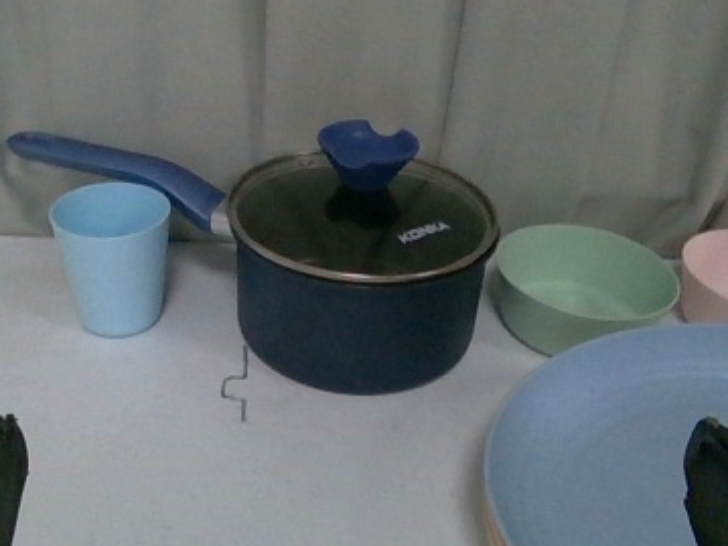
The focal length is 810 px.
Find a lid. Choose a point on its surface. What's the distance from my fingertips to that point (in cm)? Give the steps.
Where the fingertips would meet: pixel (336, 424), depth ≈ 10.2 cm
Lid: pixel (416, 230), depth ≈ 48.1 cm
Ahead = object depth − fingertip depth = 48.1 − 10.2 = 37.9 cm
Right of the fingertips ≈ 8.1 cm
Down from the fingertips ≈ -3.5 cm
Total distance = √(ahead² + right² + down²) = √(37.9² + 8.1² + (-3.5)²) = 38.9 cm
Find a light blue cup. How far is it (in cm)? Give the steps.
Position in the image: (114, 252)
Opposite edges: (109, 183), (109, 335)
Size in the image = 335 − 183 = 152 px
True size ≈ 10.2 cm
Distance = focal length × true size ÷ size in the image = 810 × 10.2 ÷ 152 = 54.4 cm
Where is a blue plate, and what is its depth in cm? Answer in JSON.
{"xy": [587, 439], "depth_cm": 44.8}
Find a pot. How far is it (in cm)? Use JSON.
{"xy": [317, 301], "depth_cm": 46.2}
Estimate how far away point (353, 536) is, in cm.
40.2
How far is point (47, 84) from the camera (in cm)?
56.2
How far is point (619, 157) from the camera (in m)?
0.590
